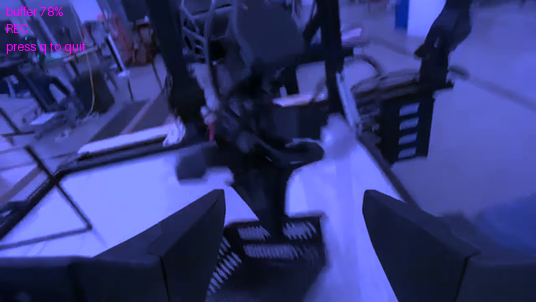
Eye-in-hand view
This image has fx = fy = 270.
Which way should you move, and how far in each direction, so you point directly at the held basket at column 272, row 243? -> Left by 0.8 cm, down by 13.8 cm.
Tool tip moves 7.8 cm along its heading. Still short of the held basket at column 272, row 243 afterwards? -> Yes.
